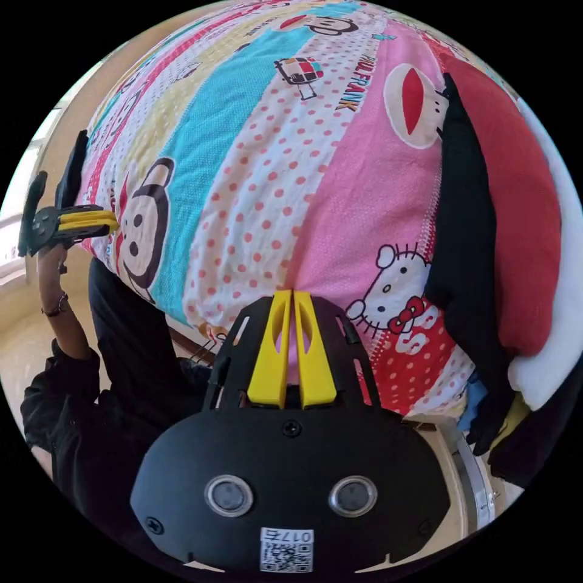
Query: I'd like the distance from the camera to the cartoon bedsheet at (291, 182).
Result: 16.3 centimetres
Query: distance from camera to the point at (338, 250)?
Result: 16.7 centimetres
